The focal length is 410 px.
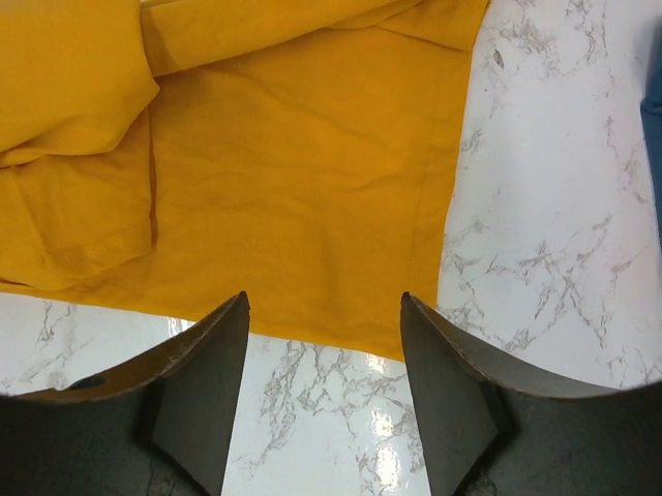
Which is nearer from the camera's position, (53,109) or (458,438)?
(458,438)

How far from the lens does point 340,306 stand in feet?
0.879

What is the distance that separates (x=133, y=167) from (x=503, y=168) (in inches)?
9.63

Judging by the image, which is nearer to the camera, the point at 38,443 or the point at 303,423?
the point at 38,443

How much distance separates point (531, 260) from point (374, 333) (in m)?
0.120

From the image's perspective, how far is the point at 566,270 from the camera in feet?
0.920

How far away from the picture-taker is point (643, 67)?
0.948ft

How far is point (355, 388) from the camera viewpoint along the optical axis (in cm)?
26.9

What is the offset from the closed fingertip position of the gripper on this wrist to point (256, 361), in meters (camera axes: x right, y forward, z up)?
(-0.046, 0.116, -0.053)

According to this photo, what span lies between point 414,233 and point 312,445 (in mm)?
157

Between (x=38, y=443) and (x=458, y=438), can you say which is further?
(x=458, y=438)

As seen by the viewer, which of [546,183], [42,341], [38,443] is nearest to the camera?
[38,443]

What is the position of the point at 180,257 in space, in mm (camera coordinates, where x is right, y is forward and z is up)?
(-96, 261, -6)

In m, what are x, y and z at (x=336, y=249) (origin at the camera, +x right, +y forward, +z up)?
(0.005, 0.269, 0.000)

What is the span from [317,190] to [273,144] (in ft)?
0.139

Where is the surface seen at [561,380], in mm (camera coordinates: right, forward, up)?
(43, 74, -24)

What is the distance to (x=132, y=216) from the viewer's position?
247mm

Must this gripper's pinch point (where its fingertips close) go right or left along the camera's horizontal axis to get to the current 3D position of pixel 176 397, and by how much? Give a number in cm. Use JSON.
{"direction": "left", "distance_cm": 2.8}

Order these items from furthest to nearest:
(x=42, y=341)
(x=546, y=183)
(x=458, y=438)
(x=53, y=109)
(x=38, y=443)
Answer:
(x=546, y=183), (x=42, y=341), (x=53, y=109), (x=458, y=438), (x=38, y=443)

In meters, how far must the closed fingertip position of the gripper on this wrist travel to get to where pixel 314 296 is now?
0.119

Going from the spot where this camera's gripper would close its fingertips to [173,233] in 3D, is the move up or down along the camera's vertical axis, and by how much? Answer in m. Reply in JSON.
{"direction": "up", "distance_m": 0.031}

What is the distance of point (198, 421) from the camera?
92 millimetres

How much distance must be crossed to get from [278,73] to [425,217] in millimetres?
138

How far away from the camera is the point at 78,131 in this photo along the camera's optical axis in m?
0.218

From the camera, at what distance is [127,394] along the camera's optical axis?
2.52 inches

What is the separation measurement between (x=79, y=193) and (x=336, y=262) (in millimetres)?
160

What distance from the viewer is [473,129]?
0.279 meters
